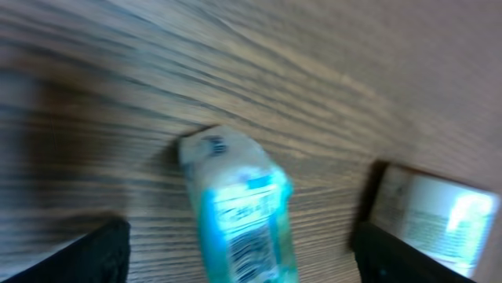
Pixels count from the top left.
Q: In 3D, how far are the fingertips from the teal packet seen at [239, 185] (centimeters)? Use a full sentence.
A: From the fingertips, the distance to the teal packet seen at [239, 185] comes to 3.1 cm.
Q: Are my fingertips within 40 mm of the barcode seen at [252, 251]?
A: Yes
